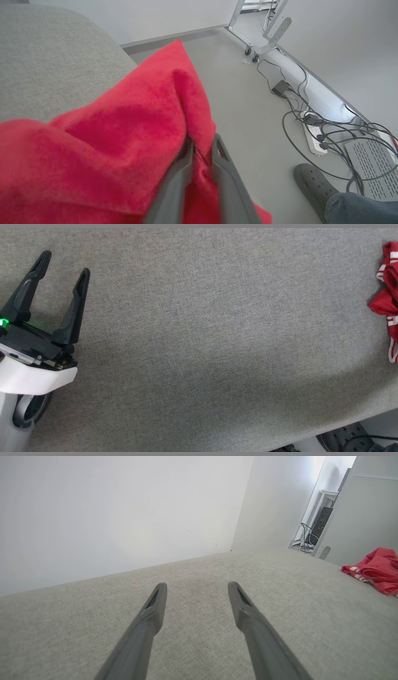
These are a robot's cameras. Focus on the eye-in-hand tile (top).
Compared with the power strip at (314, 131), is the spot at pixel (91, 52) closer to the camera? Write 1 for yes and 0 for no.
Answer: 1
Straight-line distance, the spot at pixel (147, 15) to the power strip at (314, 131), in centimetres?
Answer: Approximately 78.1 centimetres.
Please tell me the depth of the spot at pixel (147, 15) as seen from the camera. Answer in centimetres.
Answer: 55.7 centimetres or so.
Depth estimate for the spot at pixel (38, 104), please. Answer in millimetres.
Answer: It's 157 millimetres away.
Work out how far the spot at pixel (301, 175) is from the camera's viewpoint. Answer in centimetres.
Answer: 46.1 centimetres from the camera.
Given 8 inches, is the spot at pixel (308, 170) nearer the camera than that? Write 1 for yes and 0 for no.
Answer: 0
